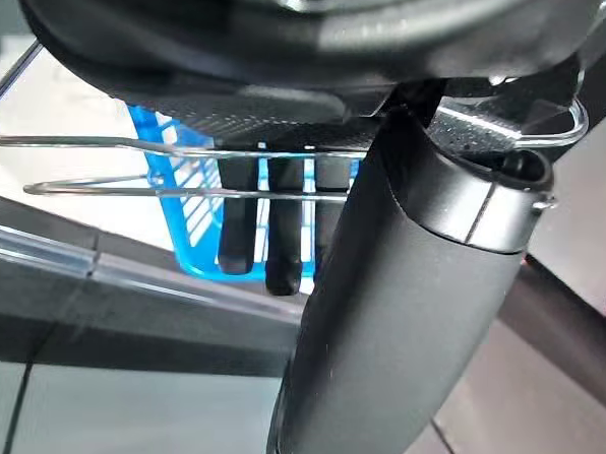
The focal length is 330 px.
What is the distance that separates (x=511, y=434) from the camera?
3.005 feet

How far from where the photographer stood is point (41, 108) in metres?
0.54

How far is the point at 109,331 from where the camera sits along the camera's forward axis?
2.233ft

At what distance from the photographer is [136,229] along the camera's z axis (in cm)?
72.1

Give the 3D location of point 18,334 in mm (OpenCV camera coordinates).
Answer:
(-516, 196, 620)

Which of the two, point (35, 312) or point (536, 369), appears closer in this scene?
point (35, 312)

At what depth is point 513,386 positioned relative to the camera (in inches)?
37.99

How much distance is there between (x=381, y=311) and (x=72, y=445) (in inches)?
32.41

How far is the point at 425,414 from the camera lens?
0.08 metres

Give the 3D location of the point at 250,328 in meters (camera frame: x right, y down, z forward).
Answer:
(-0.128, 0.250, 0.810)

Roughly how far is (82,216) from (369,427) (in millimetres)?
741

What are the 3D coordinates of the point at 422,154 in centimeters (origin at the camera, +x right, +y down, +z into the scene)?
(2.2, -1.3, 5.9)

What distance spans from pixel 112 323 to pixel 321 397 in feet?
2.34

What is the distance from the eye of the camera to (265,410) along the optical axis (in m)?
0.94

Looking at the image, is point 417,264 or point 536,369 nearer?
point 417,264

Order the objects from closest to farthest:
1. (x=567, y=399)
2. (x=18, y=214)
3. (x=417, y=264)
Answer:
(x=417, y=264)
(x=18, y=214)
(x=567, y=399)

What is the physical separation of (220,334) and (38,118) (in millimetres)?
547

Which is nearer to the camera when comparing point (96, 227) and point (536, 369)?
point (96, 227)

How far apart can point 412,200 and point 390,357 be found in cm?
3.7

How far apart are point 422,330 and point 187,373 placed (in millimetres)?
910

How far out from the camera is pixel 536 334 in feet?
3.22

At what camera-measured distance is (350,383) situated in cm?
7.9

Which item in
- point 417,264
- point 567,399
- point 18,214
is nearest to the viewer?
point 417,264
